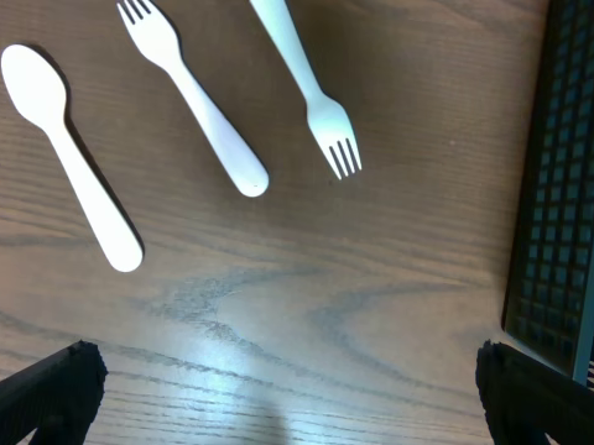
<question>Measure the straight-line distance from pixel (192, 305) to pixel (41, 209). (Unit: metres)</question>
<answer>0.12</answer>
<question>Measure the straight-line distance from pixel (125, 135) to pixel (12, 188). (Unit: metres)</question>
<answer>0.08</answer>
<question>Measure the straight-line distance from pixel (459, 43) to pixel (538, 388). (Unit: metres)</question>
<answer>0.27</answer>
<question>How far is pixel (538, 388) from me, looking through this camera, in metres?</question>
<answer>0.07</answer>
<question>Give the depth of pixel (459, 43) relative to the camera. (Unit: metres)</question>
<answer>0.28</answer>
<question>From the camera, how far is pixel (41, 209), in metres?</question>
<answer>0.26</answer>
